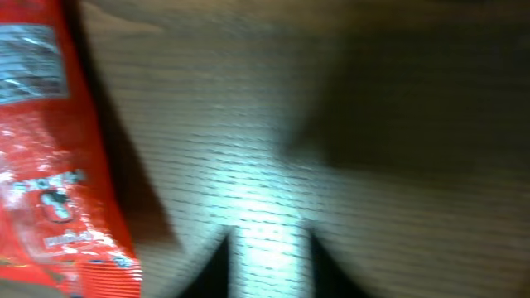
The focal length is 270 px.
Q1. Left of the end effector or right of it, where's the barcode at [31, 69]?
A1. left

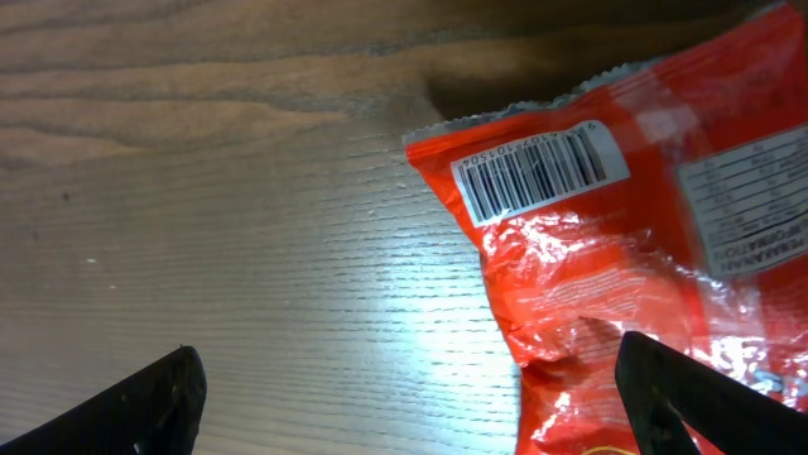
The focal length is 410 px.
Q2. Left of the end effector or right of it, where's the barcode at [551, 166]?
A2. right

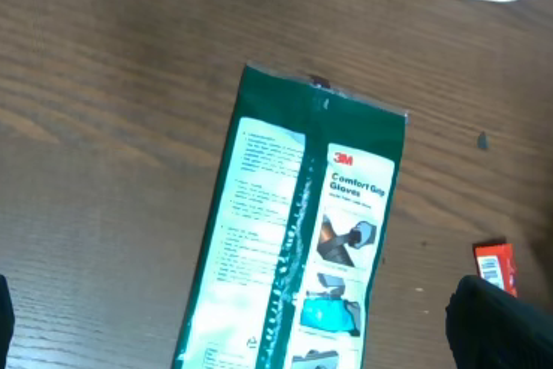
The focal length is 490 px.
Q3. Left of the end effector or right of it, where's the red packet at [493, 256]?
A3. right

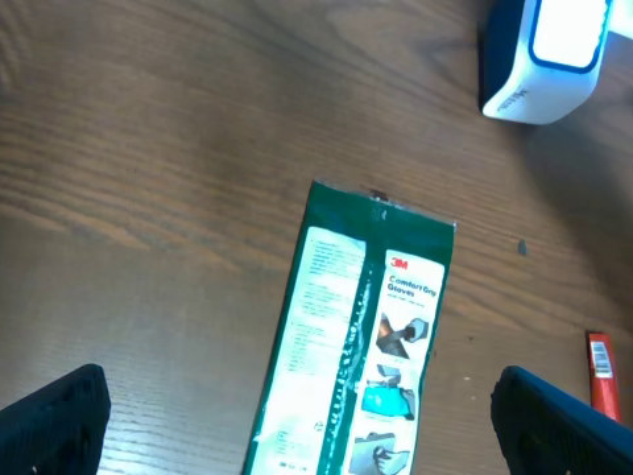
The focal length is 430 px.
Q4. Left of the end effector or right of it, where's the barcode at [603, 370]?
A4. right

